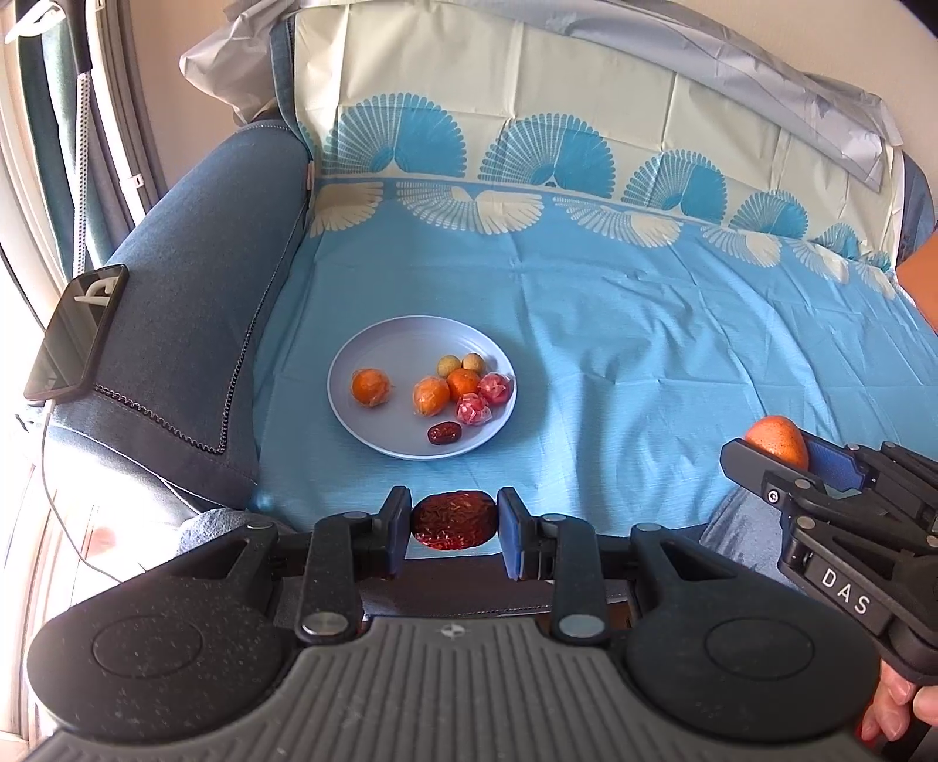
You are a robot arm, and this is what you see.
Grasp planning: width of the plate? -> 20.0cm
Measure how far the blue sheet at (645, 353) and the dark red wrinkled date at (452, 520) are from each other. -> 48.0cm
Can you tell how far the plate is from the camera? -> 41.7cm
